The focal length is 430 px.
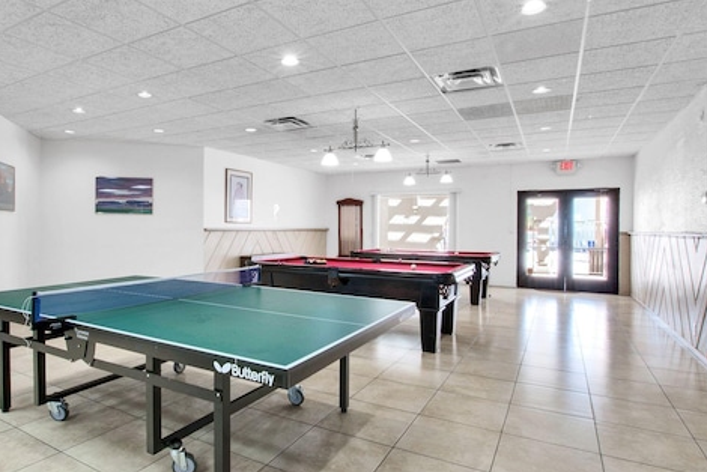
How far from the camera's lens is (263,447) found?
2578mm

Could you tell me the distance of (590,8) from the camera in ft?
9.99

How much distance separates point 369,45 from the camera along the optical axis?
354cm

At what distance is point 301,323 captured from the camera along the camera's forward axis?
92.2 inches

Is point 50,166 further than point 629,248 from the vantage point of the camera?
No

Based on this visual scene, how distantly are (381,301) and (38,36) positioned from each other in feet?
11.0

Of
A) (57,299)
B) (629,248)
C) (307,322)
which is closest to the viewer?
(307,322)

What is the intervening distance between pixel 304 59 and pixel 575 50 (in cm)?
225

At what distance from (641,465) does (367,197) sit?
964cm

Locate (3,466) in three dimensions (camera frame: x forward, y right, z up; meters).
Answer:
(2.18, -1.91, -1.26)

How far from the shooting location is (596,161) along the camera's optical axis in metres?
9.80

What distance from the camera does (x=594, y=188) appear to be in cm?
980

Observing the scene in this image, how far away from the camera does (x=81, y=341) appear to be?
2323 millimetres

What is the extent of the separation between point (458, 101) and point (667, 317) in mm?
4162

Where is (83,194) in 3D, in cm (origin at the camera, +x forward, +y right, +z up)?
(681, -458, 70)

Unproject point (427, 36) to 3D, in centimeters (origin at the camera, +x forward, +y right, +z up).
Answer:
(340, 56, 155)

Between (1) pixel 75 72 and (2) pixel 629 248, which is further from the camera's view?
(2) pixel 629 248

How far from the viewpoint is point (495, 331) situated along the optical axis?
5820mm

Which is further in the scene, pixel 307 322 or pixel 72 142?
pixel 72 142

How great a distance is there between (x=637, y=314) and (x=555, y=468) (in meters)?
5.76

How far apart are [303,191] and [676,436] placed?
929 centimetres

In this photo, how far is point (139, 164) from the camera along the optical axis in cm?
722

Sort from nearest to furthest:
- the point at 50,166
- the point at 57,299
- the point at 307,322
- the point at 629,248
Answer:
1. the point at 307,322
2. the point at 57,299
3. the point at 50,166
4. the point at 629,248
